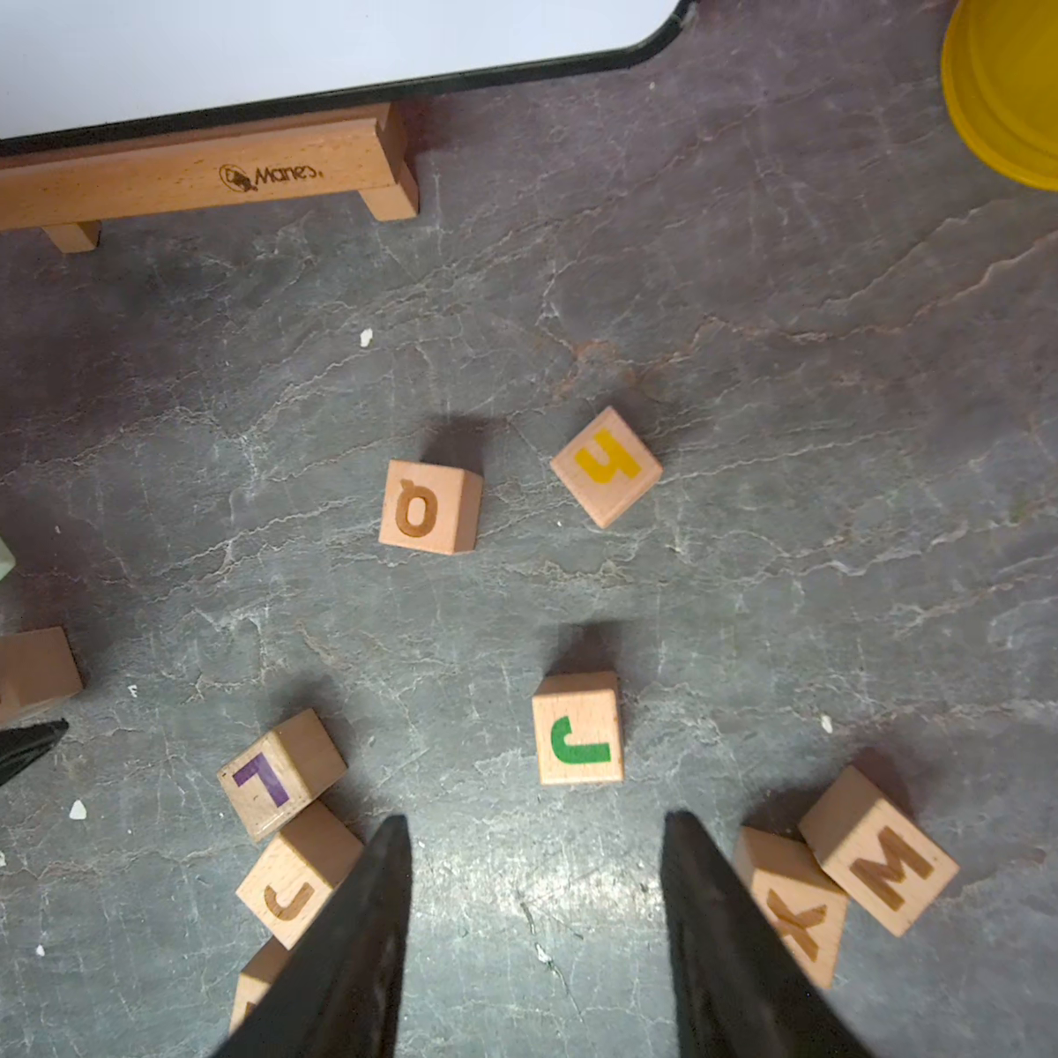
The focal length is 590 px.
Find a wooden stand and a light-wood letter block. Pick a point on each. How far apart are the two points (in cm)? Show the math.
Wooden stand: pixel (332, 152), depth ≈ 19.9 cm
Light-wood letter block: pixel (873, 850), depth ≈ 19.1 cm
Gap in the image plane ≈ 27.8 cm
Depth gap = 19.9 − 19.1 = 0.8 cm
Distance = √(gap in the image plane² + depth gap²) = √(27.8² + 0.8²) = 27.8 cm
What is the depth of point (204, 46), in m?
0.192
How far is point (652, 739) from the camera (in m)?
0.232
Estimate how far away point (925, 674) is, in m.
0.217
